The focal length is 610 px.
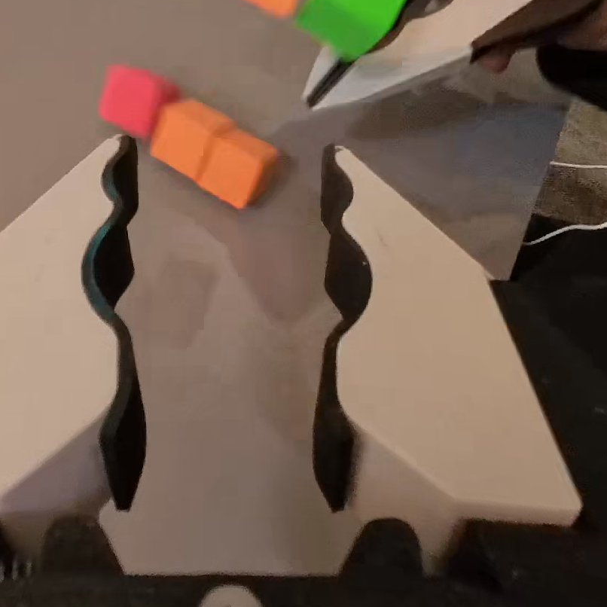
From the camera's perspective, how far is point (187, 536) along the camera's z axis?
9.48 inches

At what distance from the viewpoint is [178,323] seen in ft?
0.868

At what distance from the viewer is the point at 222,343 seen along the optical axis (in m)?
0.269

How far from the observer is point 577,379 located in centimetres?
8.4

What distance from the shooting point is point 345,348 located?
85mm
